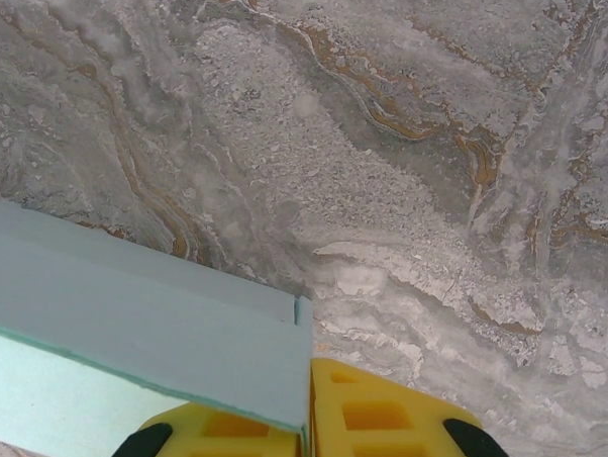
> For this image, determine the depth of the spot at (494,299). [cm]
19.7
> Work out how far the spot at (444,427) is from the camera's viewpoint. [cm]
6.1
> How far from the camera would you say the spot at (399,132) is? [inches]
7.9
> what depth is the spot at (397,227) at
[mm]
198
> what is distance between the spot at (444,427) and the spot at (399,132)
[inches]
6.4
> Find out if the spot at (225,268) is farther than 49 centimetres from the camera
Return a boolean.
False
